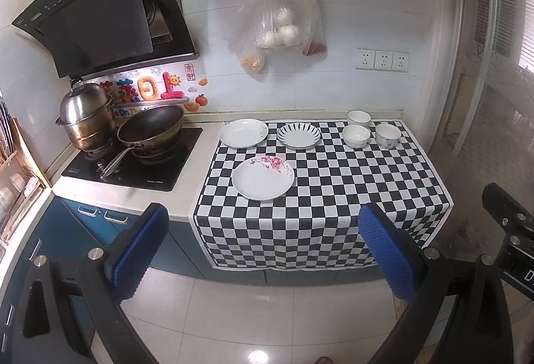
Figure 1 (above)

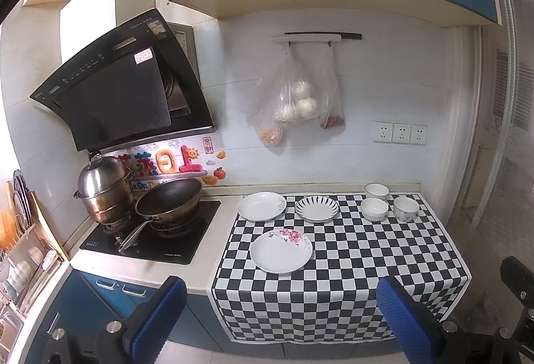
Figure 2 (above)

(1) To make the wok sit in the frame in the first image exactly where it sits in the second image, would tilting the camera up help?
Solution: Yes
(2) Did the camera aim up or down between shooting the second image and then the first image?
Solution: Down
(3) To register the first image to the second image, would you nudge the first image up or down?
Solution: Down
